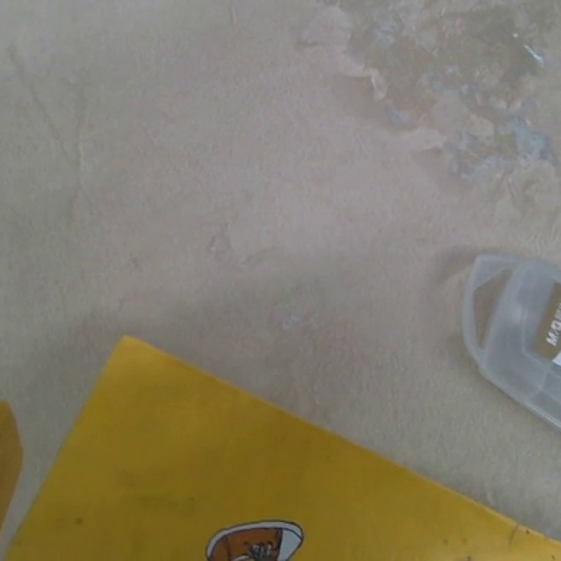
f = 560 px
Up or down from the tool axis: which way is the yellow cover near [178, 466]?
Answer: down
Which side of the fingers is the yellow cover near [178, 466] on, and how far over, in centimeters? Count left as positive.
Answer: 2.8
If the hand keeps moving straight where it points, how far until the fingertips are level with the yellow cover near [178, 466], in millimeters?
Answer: 28
